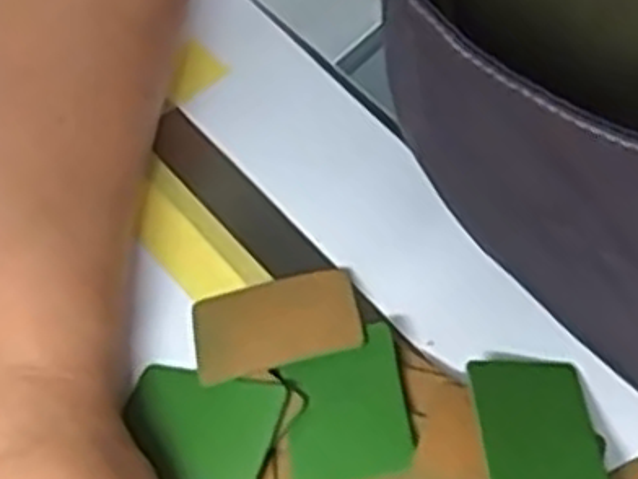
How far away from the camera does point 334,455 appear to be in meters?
0.285

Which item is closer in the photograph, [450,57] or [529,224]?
[450,57]

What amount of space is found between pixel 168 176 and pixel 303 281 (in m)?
0.067

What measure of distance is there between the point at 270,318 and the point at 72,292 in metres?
0.063

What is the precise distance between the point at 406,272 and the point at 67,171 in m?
0.110

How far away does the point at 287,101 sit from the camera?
14.84 inches

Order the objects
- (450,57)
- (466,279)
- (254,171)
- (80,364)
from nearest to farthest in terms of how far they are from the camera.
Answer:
(450,57) → (80,364) → (466,279) → (254,171)

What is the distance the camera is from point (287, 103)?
0.377 m

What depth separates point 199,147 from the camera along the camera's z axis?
370 mm

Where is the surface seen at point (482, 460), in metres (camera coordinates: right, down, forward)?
(0.046, 0.061, 0.277)

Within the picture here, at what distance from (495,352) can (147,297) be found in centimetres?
11.5

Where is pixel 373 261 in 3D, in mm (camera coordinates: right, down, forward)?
(18, 7, 334)

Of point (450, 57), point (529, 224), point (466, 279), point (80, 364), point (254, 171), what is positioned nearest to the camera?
point (450, 57)

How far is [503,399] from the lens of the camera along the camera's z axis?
293mm

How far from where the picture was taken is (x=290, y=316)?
31.9 cm

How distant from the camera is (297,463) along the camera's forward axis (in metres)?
0.285

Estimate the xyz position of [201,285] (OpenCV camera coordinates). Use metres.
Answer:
(-0.038, 0.015, 0.333)

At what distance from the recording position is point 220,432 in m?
0.296

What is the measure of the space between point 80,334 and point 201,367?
0.042 metres

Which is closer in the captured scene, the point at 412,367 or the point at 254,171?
the point at 412,367

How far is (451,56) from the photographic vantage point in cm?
20.6

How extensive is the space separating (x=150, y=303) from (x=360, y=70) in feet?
1.506

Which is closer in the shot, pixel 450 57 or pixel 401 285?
pixel 450 57
